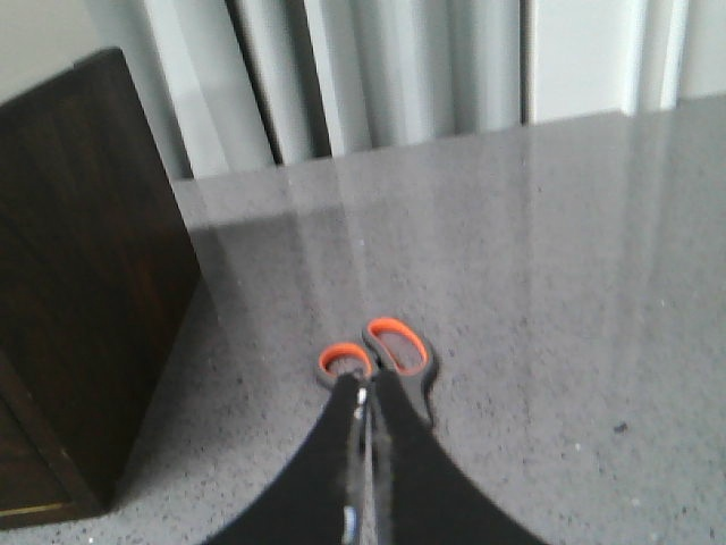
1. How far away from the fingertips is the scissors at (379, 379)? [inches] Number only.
0.5
